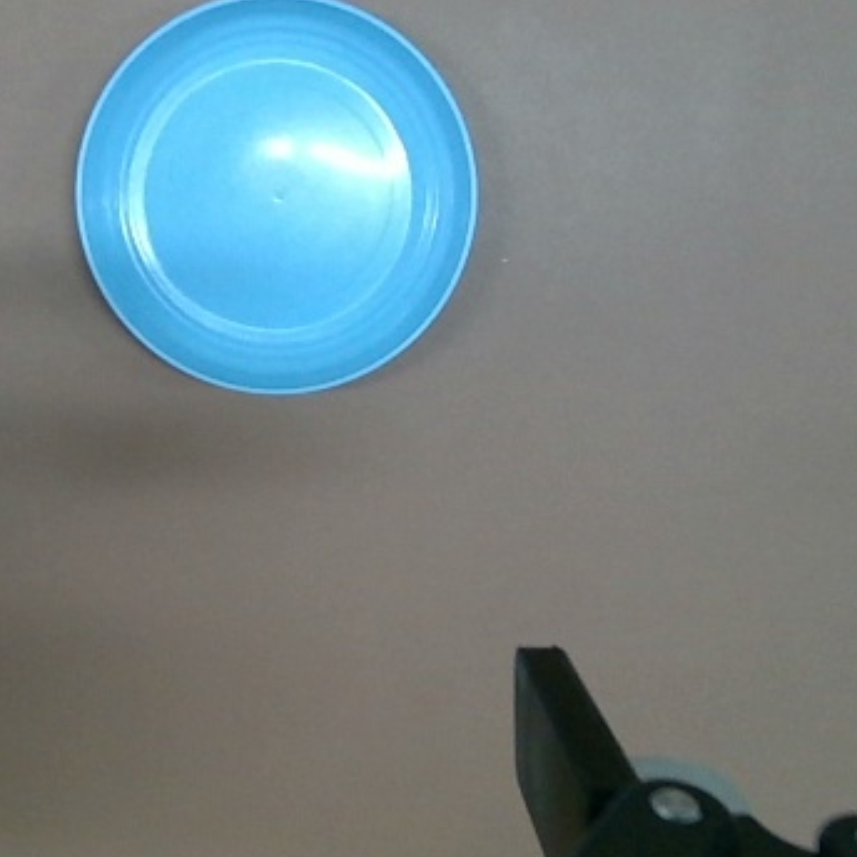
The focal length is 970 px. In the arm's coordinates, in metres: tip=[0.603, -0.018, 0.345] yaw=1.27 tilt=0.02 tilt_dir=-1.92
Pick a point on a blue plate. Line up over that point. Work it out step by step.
Blue plate: pixel (277, 195)
Spot straight below the gripper: (281, 354)
Offset right in the image ~ -0.001 m
Offset up in the image ~ 0.081 m
Image right, in the arm's axes = (cos(yaw), sin(yaw)) = (cos(1.27), sin(1.27)) = (0.296, 0.955)
Image up, in the arm's axes = (-sin(yaw), cos(yaw)) = (-0.955, 0.296)
Move = offset right * image right + offset up * image up = -0.001 * (0.296, 0.955) + 0.081 * (-0.955, 0.296) = (-0.078, 0.023) m
New position = tip + move = (0.603, -0.018) + (-0.078, 0.023) = (0.525, 0.005) m
Length of the move = sqrt((-0.078)**2 + 0.023**2) = 0.081 m
Already lined up (within 0.02 m)? 0.081 >= 0.02, so no
